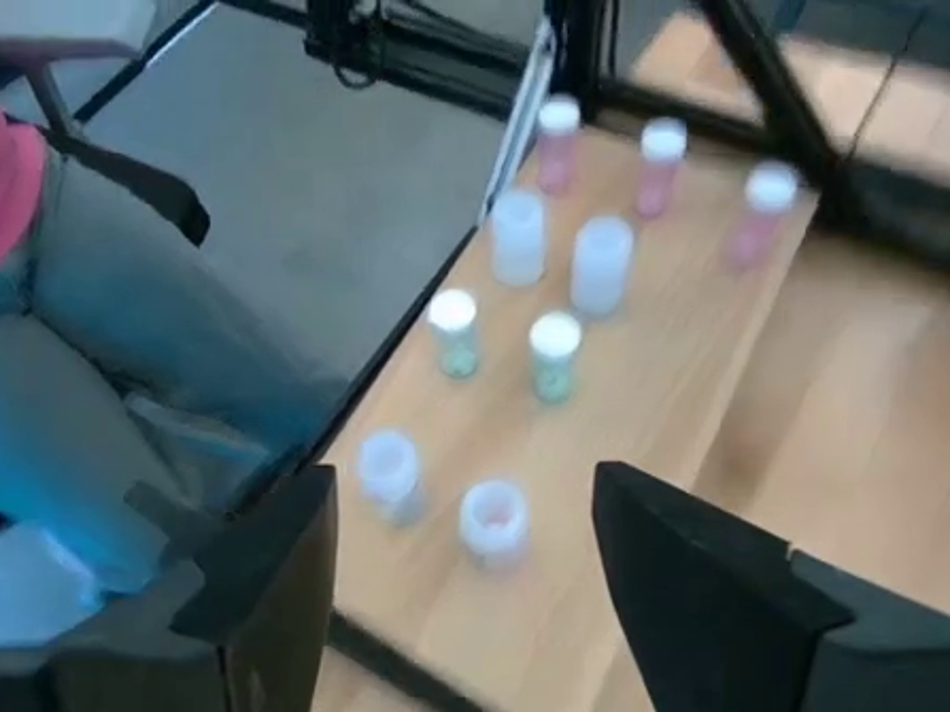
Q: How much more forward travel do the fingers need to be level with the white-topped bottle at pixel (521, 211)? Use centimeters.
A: About 33.6 centimeters.
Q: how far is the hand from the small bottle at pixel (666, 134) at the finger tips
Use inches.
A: About 15.3 inches.
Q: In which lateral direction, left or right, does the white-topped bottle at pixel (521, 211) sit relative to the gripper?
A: Right.
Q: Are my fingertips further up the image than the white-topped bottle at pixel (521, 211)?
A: No.
